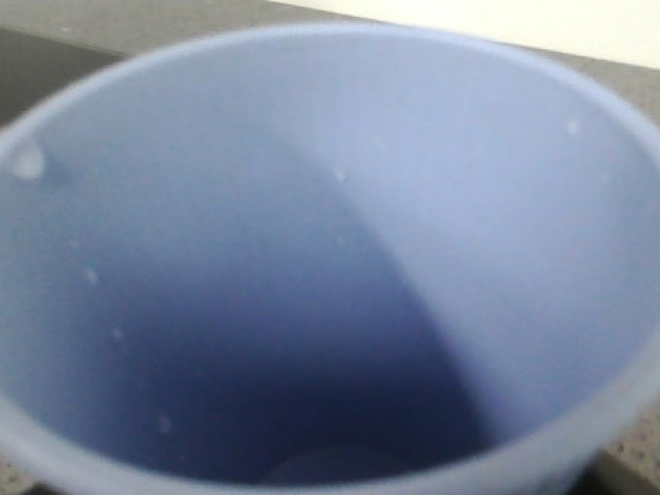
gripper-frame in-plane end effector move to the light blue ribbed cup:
left: 0.7 cm / up: 2.7 cm
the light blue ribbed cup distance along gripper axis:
1.8 cm
